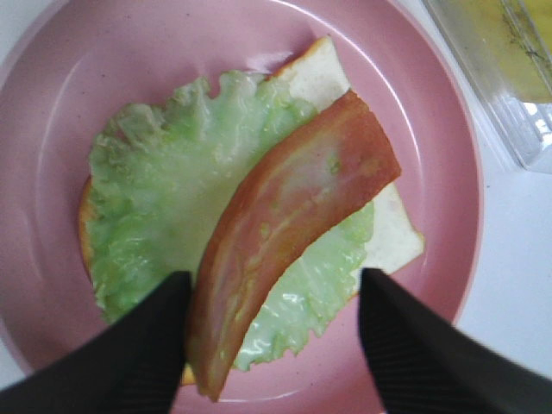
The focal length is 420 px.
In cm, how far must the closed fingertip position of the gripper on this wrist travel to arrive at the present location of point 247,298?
0.9

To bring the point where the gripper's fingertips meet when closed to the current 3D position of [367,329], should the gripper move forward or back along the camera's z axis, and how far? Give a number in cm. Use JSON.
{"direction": "back", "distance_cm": 2.6}

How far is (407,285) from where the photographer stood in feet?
0.706

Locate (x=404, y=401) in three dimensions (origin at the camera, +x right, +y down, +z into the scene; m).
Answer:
(0.022, 0.036, 0.072)

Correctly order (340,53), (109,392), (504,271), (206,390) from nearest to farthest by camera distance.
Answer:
(109,392)
(206,390)
(340,53)
(504,271)

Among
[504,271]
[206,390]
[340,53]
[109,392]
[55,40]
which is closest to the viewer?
[109,392]

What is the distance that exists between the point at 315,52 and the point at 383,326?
129 mm

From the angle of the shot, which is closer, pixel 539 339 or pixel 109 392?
pixel 109 392

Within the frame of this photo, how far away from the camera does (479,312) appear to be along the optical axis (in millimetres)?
246

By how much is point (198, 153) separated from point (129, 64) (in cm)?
4.7

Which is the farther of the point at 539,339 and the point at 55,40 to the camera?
the point at 539,339

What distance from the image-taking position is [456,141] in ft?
0.671

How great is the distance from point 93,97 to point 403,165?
0.145 metres

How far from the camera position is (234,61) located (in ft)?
0.613

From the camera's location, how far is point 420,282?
214 millimetres

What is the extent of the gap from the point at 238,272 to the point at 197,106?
0.075m

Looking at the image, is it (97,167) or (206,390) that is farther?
(97,167)

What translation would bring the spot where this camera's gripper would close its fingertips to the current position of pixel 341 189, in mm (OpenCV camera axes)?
(21, -31, 11)

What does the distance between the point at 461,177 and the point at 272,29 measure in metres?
0.113

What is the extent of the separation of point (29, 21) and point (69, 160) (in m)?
0.056

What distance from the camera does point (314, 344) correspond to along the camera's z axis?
203 millimetres

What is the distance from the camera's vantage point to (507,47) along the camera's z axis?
20.3 centimetres

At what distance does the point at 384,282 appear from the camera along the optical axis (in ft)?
0.343

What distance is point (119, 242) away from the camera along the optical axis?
154 millimetres

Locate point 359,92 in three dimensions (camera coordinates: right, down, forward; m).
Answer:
(0.040, -0.045, 0.203)

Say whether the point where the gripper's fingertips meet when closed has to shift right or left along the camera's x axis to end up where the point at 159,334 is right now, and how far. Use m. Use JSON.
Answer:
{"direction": "left", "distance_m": 0.023}

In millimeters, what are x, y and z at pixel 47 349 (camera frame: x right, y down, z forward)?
(-82, 58, 155)
